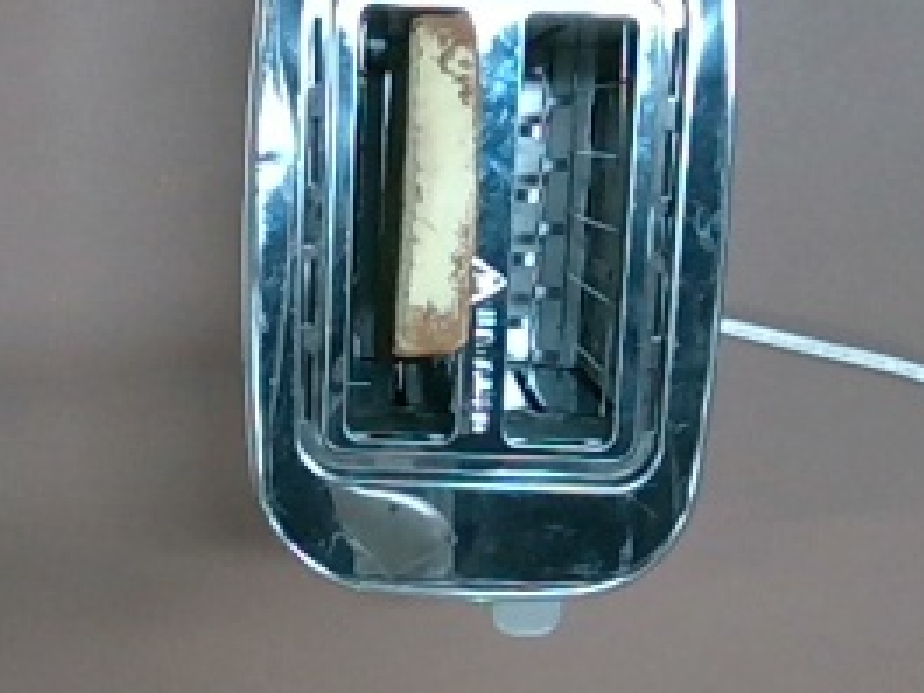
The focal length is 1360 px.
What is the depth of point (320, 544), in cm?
45.2
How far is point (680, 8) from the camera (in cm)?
42.4
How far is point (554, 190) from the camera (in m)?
0.53
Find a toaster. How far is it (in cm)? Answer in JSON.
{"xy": [495, 5], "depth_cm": 42.2}
